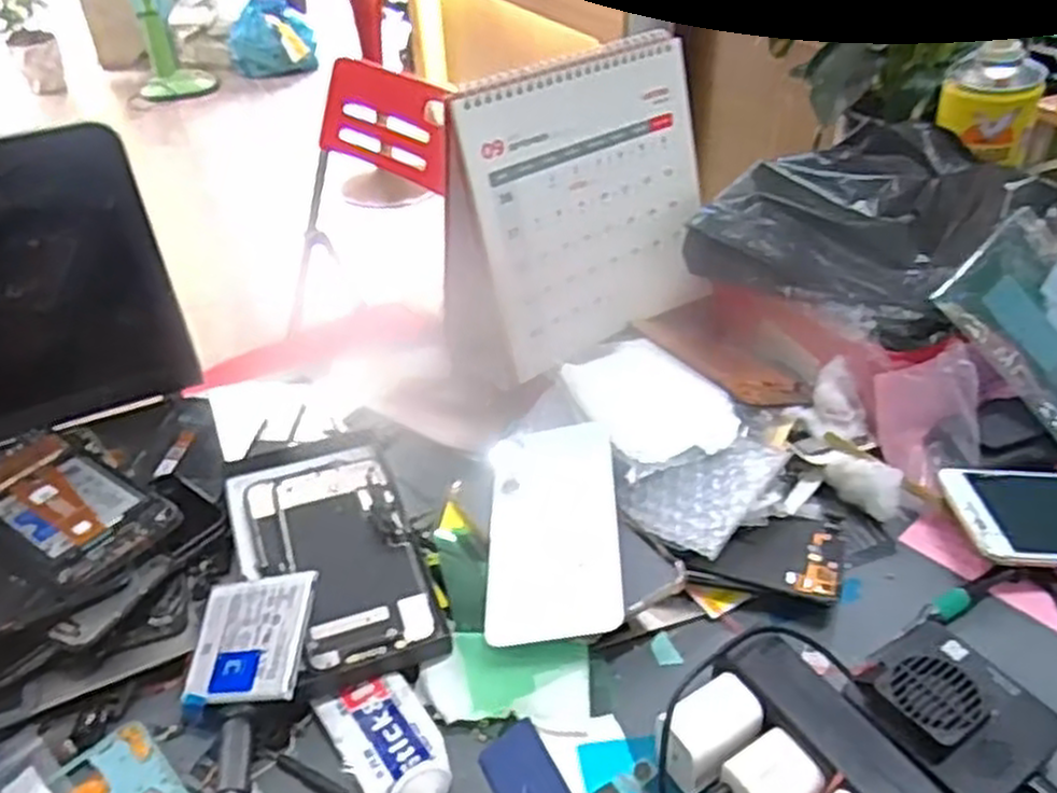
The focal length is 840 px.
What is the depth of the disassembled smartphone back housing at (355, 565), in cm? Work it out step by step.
Endpoints: (289, 447), (370, 679)
True size ≈ 14.8 cm
Size in the image = √((370 - 289)² + (679 - 447)²) = 246 px
Distance = focal length · true size / size in the image = 840 · 14.8 / 246 = 50.5 cm
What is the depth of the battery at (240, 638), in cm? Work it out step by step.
Endpoints: (250, 580), (250, 703)
True size ≈ 6.4 cm
Size in the image = 703 - 580 = 123 px
Distance = focal length · true size / size in the image = 840 · 6.4 / 123 = 43.7 cm
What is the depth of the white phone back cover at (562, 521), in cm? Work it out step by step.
Endpoints: (542, 430), (557, 640)
True size ≈ 12.5 cm
Size in the image = √((557 - 542)² + (640 - 430)²) = 211 px
Distance = focal length · true size / size in the image = 840 · 12.5 / 211 = 49.8 cm
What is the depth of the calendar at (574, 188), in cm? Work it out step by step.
Endpoints: (551, 60), (551, 370)
True size ≈ 22.8 cm
Size in the image = 370 - 60 = 310 px
Distance = focal length · true size / size in the image = 840 · 22.8 / 310 = 61.8 cm
